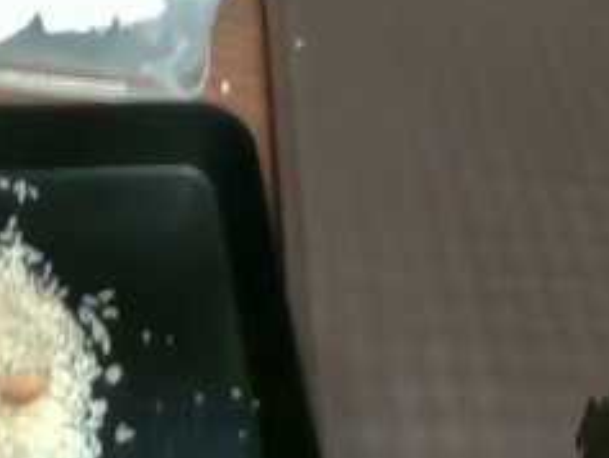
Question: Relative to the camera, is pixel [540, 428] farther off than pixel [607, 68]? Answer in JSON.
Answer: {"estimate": false}

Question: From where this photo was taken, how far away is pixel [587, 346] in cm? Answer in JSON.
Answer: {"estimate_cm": 41}

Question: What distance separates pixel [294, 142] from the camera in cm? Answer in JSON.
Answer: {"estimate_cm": 41}

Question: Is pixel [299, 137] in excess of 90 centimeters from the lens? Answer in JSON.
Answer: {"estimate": false}

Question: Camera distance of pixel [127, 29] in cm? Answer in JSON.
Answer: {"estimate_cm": 37}

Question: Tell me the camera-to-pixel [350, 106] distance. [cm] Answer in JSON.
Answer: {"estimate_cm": 44}

